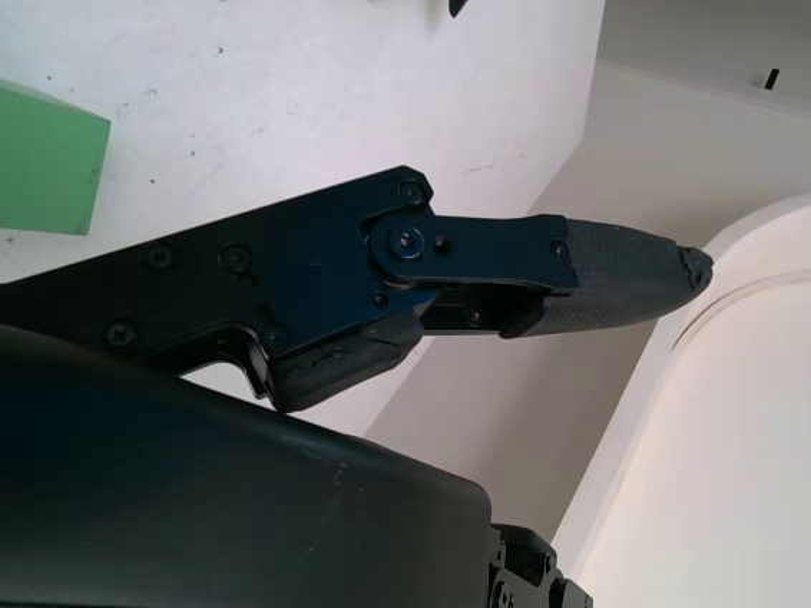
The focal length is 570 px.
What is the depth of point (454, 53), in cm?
51.9
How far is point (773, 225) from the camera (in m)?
0.99
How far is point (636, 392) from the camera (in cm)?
83.7
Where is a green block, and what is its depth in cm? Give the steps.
Position in the image: (42, 146)
Edge pixels: (31, 229), (44, 95)
Size in pixels = √((44 − 31)² + (229 − 95)²) = 135 px
Physical size ≈ 5.1 cm
Distance = focal length × physical size / size in pixels = 570 × 5.1 / 135 = 21.5 cm
